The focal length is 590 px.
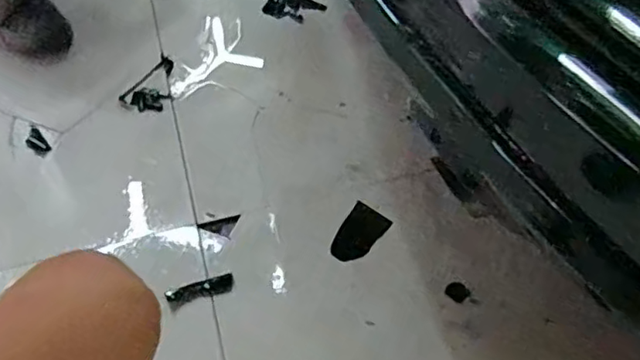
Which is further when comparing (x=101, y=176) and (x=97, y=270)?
(x=101, y=176)

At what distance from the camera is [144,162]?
3.387ft

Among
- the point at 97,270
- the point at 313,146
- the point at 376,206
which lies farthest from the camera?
the point at 313,146

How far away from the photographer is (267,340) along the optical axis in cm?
79.7

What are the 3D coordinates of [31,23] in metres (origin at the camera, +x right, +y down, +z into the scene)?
(-0.565, -0.306, 1.151)

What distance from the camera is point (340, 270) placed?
874mm

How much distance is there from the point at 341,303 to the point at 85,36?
2.539ft

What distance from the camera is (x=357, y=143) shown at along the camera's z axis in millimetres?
1085

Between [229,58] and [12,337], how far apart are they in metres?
0.881

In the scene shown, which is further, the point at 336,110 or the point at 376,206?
the point at 336,110

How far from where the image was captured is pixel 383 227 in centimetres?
93.0

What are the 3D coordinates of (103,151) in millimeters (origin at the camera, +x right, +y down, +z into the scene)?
(-380, -49, 1031)

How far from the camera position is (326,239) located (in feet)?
2.994

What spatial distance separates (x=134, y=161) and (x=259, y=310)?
38.1 centimetres

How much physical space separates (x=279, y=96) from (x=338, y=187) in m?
0.236

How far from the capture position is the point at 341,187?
3.175ft

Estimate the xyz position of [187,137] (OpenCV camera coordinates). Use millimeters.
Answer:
(-237, -77, 1051)

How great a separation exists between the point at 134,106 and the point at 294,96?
293 millimetres

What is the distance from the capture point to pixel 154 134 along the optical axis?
104.7 cm

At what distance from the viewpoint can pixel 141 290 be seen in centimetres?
36.9

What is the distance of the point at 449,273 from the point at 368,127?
329mm

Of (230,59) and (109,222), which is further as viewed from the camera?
(230,59)

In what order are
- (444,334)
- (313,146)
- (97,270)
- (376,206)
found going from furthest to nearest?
1. (313,146)
2. (376,206)
3. (444,334)
4. (97,270)
